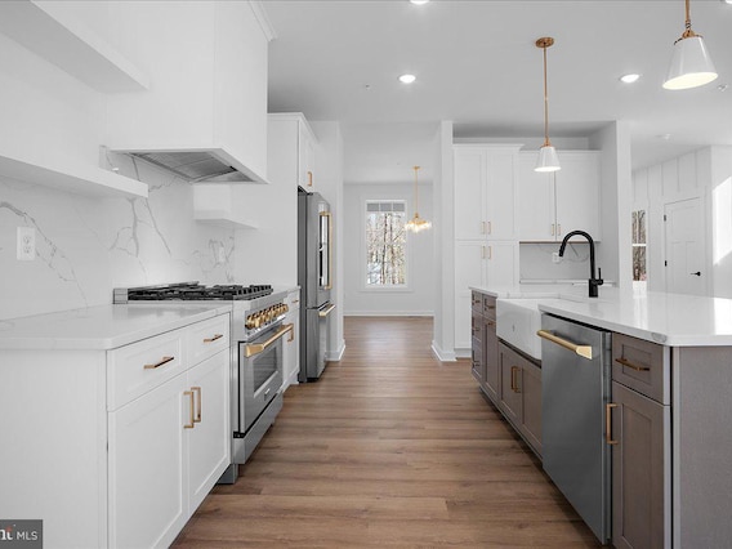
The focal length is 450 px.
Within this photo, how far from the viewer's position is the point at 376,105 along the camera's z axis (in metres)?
4.75

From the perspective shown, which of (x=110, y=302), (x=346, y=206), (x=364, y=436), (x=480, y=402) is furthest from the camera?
(x=346, y=206)

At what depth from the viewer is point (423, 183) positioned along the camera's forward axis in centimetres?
949

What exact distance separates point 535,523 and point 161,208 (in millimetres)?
2535

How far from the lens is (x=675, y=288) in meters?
7.49

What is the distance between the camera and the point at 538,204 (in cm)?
554

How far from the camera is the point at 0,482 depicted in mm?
1211

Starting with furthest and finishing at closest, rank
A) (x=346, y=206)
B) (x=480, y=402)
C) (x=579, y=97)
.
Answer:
1. (x=346, y=206)
2. (x=579, y=97)
3. (x=480, y=402)

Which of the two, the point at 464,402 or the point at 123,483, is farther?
the point at 464,402

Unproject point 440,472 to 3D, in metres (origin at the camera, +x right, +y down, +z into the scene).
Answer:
(0.38, 1.02, 2.30)

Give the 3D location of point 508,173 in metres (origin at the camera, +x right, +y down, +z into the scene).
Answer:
(1.70, -1.21, 5.36)

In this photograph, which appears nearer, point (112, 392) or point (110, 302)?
point (112, 392)

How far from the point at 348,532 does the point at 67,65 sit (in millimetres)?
2176

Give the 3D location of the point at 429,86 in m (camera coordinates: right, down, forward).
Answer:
(0.61, -1.79, 4.28)

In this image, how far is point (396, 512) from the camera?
6.32 ft

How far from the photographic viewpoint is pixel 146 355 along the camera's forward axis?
1379mm

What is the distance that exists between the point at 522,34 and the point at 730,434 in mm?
3047

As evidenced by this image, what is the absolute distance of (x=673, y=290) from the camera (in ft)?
24.9

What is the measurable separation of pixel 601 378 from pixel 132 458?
1.51m

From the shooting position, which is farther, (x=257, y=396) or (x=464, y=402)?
(x=464, y=402)

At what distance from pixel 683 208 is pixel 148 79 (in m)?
8.00

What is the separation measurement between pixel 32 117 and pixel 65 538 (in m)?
1.46

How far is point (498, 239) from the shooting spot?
535 centimetres
